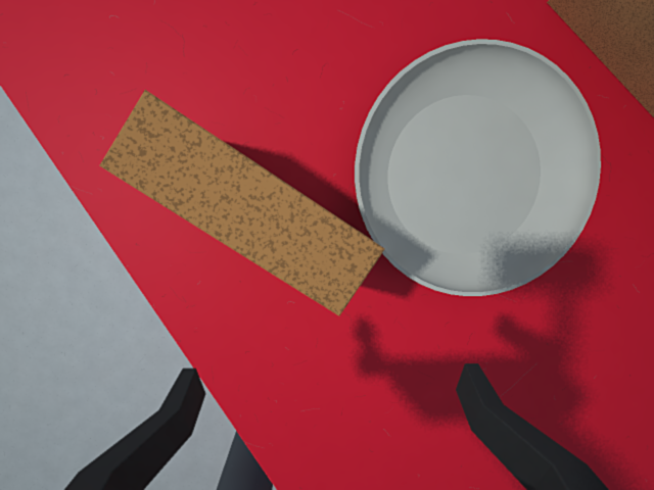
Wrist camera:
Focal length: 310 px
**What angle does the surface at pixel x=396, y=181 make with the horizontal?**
roughly 0 deg

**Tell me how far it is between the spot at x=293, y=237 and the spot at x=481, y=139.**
roughly 189 millimeters

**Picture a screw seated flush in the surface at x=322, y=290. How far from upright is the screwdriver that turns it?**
roughly 0 deg

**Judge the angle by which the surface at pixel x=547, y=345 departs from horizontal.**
roughly 0 deg

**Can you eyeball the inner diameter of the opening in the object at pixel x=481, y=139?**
roughly 182 millimeters

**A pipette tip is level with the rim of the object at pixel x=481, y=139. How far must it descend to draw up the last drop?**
roughly 23 millimeters

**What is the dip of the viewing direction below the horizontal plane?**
roughly 83 deg

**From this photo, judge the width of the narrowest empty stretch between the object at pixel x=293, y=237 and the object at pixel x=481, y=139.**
roughly 6 millimeters

